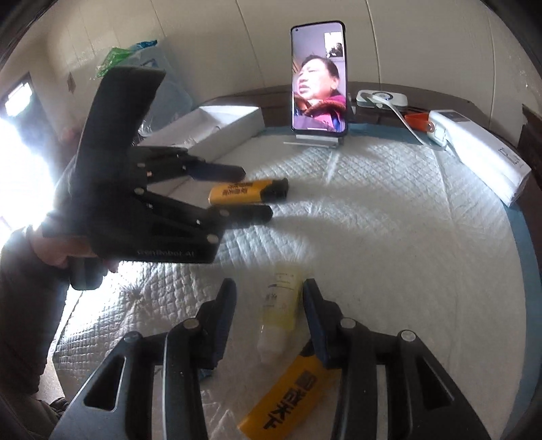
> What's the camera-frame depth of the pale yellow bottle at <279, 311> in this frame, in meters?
0.11 meters
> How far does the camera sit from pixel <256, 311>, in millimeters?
126 millimeters
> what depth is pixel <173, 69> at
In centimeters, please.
61 centimeters
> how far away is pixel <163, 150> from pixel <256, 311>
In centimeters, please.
16 centimeters
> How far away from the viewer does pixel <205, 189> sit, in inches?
9 inches
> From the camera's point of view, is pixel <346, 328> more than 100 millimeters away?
nope
